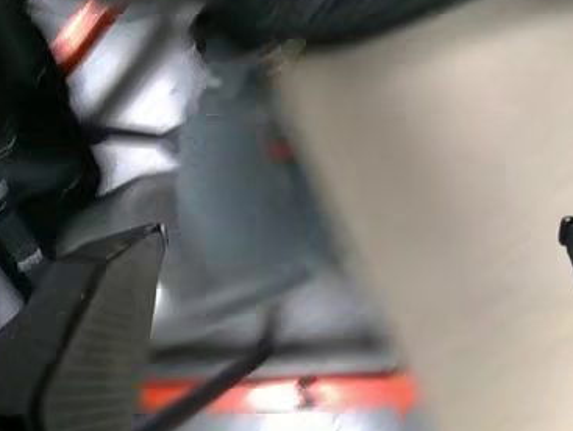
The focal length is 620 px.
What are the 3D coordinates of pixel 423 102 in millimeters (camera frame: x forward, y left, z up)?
(206, -47, 38)

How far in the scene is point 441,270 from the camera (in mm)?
204

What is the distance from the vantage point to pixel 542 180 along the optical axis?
20.0cm

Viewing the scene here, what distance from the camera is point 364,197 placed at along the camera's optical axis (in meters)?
0.208

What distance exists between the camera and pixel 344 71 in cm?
21.0

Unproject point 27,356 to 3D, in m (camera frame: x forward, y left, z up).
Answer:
(0.065, 0.027, -0.015)

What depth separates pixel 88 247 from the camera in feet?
0.293

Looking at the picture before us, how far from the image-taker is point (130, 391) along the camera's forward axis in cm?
8.9

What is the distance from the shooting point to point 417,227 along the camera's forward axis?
8.09 inches

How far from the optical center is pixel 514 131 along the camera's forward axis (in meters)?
0.202

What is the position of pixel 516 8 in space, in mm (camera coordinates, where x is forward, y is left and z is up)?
(203, -78, 70)

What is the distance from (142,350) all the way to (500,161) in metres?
0.146

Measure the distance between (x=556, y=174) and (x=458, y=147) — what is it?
0.108ft

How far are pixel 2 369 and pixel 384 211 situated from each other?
0.157m

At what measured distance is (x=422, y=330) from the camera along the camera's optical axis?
20.4 cm
